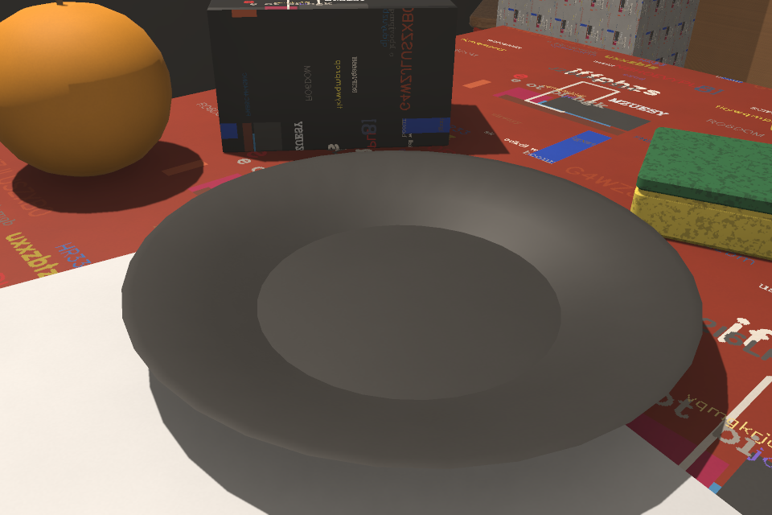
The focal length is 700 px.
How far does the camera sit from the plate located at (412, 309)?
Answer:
The plate located at (412, 309) sits about 22.3 cm away.
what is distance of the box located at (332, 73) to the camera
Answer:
Roughly 32.9 cm from the viewpoint.
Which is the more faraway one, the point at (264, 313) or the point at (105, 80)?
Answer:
It would be the point at (105, 80).
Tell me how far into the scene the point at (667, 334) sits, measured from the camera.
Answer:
It's 19.2 cm away.
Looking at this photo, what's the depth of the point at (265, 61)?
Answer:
Its depth is about 32.2 cm.
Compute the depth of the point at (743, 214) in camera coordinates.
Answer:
It's about 25.8 cm away.
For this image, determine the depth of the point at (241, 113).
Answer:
Depth: 33.3 cm.
